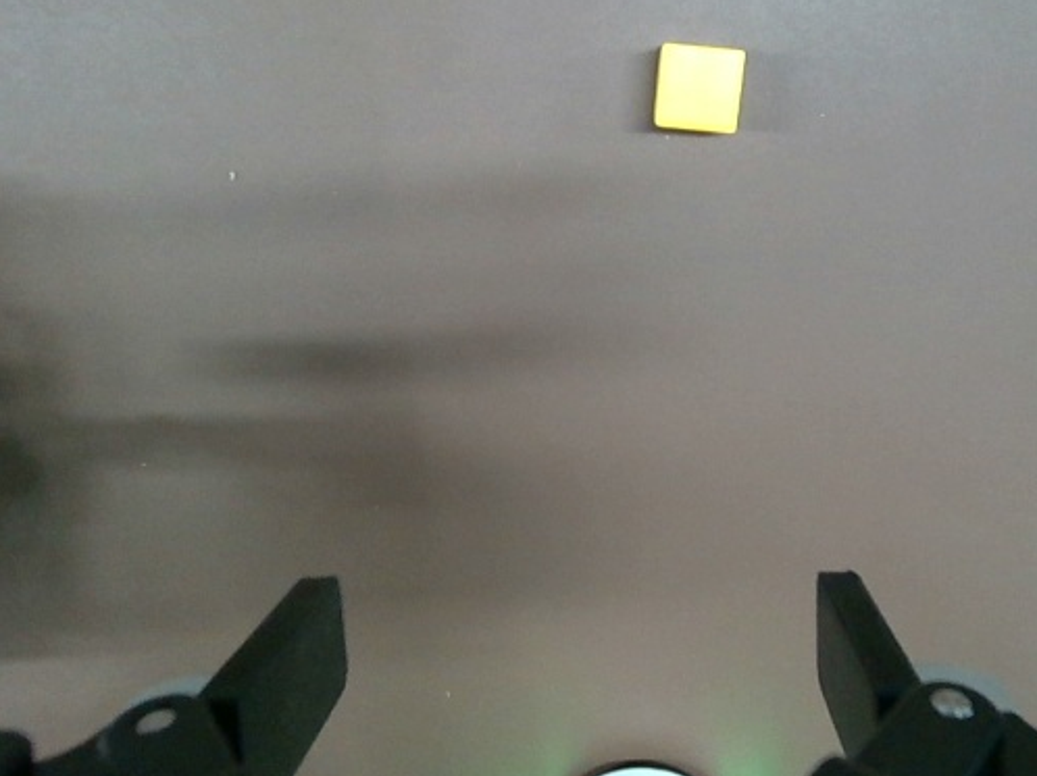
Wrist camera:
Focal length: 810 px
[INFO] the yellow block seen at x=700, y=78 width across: 51 mm
